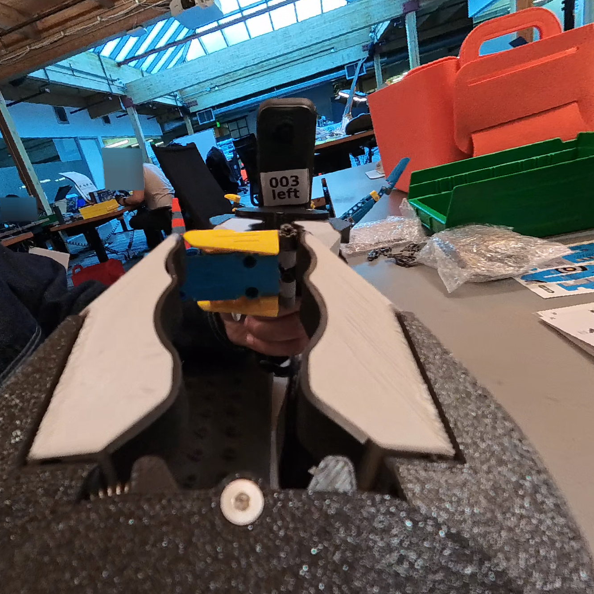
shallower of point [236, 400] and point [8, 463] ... Point [8, 463]
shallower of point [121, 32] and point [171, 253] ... Point [171, 253]
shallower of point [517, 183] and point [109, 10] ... Point [517, 183]
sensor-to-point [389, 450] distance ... 6.7 cm
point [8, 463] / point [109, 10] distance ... 576.8 cm
